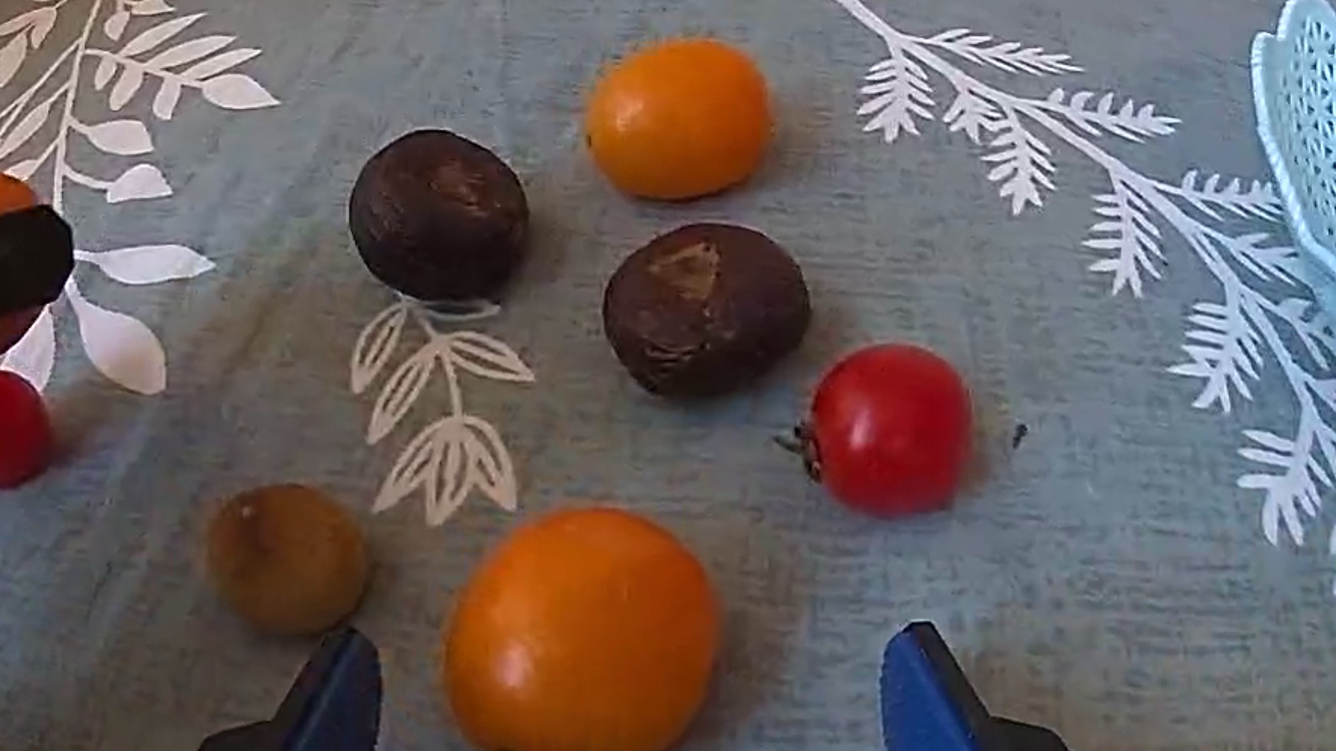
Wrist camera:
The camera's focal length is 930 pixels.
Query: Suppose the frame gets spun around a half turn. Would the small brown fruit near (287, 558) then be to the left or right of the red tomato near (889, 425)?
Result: right
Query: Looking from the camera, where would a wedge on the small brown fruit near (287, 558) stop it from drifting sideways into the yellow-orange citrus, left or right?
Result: right
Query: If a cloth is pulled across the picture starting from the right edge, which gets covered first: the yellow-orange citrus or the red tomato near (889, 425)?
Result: the red tomato
